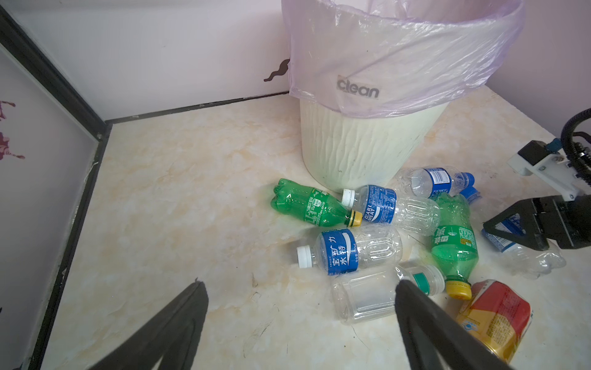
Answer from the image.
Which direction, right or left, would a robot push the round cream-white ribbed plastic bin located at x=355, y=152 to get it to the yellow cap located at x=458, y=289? right
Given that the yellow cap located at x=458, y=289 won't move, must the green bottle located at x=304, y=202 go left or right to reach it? right
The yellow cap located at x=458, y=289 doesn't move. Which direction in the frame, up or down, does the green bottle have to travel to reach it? down
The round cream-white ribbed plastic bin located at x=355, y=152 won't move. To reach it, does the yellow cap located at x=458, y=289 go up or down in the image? up
